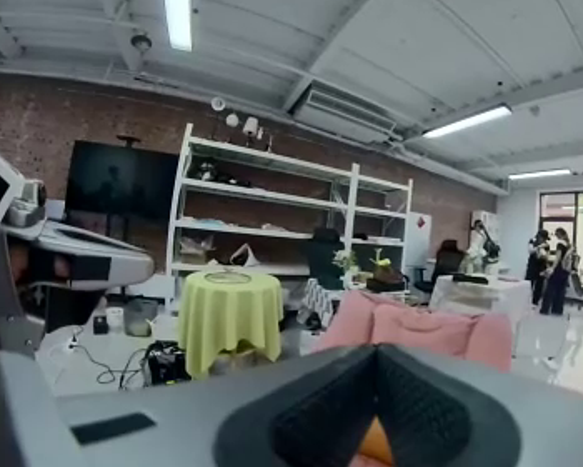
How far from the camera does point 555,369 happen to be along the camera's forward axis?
1.330 meters

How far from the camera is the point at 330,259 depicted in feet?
9.127

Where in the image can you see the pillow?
(420, 331)

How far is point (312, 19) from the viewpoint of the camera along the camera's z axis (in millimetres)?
1795

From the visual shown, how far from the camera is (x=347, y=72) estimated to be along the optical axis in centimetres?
248.3

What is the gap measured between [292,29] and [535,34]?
6.998 ft

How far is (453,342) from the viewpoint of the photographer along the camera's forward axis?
69.5 centimetres

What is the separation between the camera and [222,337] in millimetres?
1459

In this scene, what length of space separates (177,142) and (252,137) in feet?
3.195

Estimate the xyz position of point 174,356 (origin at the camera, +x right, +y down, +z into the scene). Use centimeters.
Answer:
(-86.0, 83.9, 174.9)

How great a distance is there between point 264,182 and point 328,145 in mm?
1101

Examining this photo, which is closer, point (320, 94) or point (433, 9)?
point (433, 9)

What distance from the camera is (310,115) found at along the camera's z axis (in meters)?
3.080

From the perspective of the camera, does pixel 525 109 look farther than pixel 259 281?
Yes

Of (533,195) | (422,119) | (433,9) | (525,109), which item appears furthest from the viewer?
(533,195)

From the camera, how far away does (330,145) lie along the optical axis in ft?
11.821

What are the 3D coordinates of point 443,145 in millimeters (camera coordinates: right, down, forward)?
(2632, -1592, 3760)

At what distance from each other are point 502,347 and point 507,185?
18.287 ft
